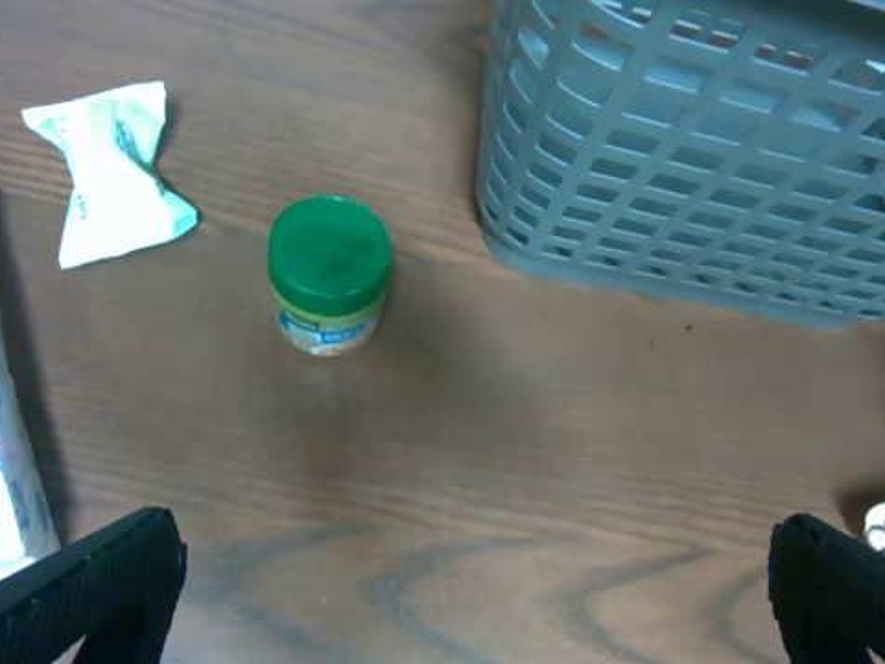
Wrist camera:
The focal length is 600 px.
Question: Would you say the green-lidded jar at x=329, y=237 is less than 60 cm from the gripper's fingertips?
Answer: Yes.

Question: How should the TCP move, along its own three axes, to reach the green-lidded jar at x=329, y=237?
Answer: Left: 8.1 cm, down: 2.5 cm and forward: 24.5 cm.

